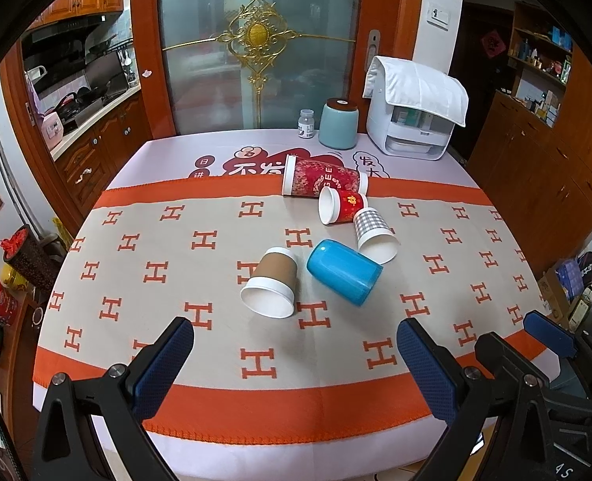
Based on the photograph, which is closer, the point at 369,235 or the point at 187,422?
the point at 187,422

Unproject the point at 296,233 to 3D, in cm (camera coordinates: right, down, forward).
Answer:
(0.2, -1.3, 45.9)

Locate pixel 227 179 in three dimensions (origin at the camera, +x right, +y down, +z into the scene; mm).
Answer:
(-165, -149, 562)

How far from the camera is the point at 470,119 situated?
2.07m

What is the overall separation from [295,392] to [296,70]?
85.8cm

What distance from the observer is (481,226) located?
0.52 metres

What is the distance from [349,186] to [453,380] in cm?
45.3

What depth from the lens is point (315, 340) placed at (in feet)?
1.08

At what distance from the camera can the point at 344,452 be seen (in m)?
0.22

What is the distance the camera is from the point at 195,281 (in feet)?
1.25

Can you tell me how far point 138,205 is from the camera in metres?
0.50

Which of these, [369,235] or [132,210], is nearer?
[369,235]

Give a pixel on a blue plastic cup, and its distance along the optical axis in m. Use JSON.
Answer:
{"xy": [342, 272], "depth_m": 0.344}

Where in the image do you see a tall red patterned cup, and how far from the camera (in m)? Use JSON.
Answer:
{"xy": [323, 179], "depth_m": 0.474}

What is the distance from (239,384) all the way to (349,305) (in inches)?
8.08

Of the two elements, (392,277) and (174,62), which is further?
(174,62)

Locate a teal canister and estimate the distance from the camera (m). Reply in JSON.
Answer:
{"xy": [339, 122], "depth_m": 0.624}

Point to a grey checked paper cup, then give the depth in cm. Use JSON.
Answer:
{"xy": [375, 234], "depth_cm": 37.3}

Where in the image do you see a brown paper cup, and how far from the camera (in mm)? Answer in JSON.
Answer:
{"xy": [271, 281], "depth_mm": 314}

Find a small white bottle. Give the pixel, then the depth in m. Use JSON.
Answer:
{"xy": [306, 122], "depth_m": 0.689}

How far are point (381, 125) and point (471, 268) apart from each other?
47.4 cm

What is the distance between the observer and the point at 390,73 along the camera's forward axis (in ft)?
1.60

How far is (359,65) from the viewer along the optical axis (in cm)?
62.3
